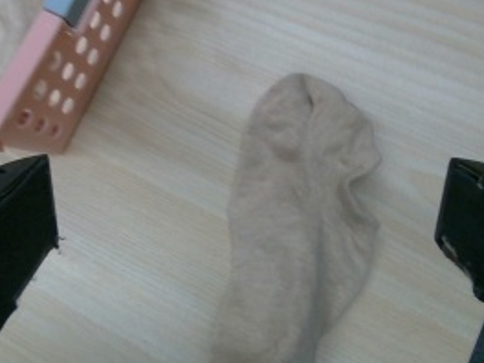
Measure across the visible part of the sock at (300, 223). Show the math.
True span ≈ 7.7 cm
Opposite edges: (228, 215), (376, 233)
Span in pixels = sqrt((376 - 228)^2 + (233 - 215)^2) = 149 px
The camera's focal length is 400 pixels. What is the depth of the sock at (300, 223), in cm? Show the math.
Distance from the camera = focal length * true span / span in pixels = 400 * 7.7 / 149 = 20.7 cm
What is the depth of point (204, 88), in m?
0.229
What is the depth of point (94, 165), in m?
0.230
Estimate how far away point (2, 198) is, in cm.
7.1
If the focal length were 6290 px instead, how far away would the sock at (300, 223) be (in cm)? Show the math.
Distance from the camera = focal length * true span / span in pixels = 6290 * 7.7 / 149 = 325.1 cm
